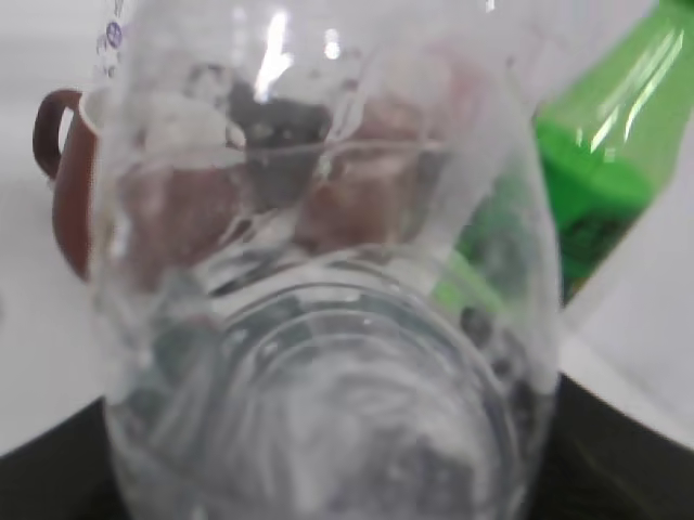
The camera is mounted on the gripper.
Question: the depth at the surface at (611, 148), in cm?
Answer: 21.1 cm.

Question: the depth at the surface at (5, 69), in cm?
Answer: 39.1 cm.

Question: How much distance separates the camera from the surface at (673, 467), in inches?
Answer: 2.5 in.

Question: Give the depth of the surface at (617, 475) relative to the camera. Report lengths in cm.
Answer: 6.1 cm.

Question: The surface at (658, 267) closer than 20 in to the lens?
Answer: Yes.

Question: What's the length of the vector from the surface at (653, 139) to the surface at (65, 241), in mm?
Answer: 266 mm.

